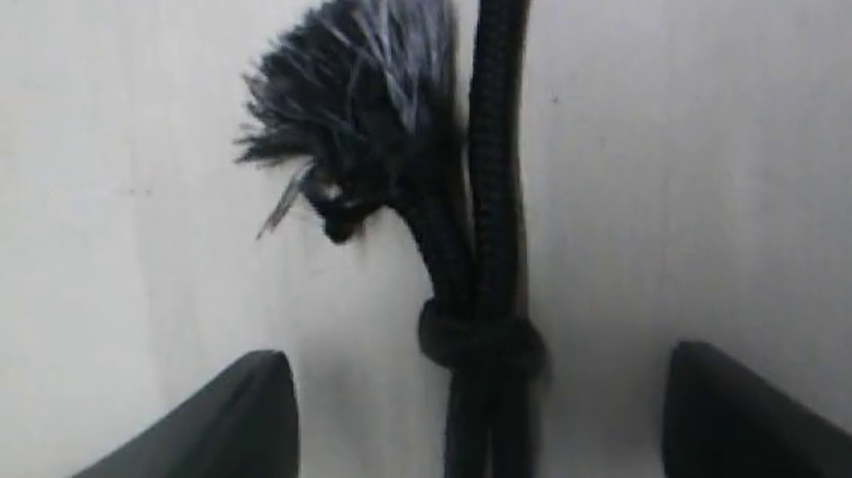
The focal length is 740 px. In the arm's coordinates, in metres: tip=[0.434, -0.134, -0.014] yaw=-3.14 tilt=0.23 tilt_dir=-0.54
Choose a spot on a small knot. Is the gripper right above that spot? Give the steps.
Small knot: at (479, 338)
Going straight down, the gripper lands at: (497, 413)
Error right in the picture ~ -0.003 m
Error up in the picture ~ 0.014 m
Picture right, in the arm's axes = (cos(yaw), sin(yaw)) = (cos(-3.14), sin(-3.14)) = (-1.000, -0.002)
Picture up, in the arm's axes = (-sin(yaw), cos(yaw)) = (0.002, -1.000)
Move = error right * picture right + error up * picture up = -0.003 * (-1.000, -0.002) + 0.014 * (0.002, -1.000) = (0.003, -0.014) m
Target = tip + move = (0.434, -0.134) + (0.003, -0.014) = (0.437, -0.148) m
Distance to move = sqrt(0.003**2 + (-0.014)**2) = 0.014 m
Lined up (within 0.02 m)? 0.014 < 0.02, so yes
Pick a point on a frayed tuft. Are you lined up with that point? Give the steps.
Frayed tuft: at (354, 89)
Going straight down, the gripper lands at: (497, 413)
Error right in the picture ~ -0.022 m
Error up in the picture ~ 0.054 m
Picture right, in the arm's axes = (cos(yaw), sin(yaw)) = (cos(-3.14), sin(-3.14)) = (-1.000, -0.002)
Picture up, in the arm's axes = (-sin(yaw), cos(yaw)) = (0.002, -1.000)
Move = error right * picture right + error up * picture up = -0.022 * (-1.000, -0.002) + 0.054 * (0.002, -1.000) = (0.022, -0.054) m
Target = tip + move = (0.434, -0.134) + (0.022, -0.054) = (0.456, -0.188) m
Distance to move = sqrt(0.022**2 + (-0.054)**2) = 0.058 m
Lined up (within 0.02 m)? 0.058 >= 0.02, so no
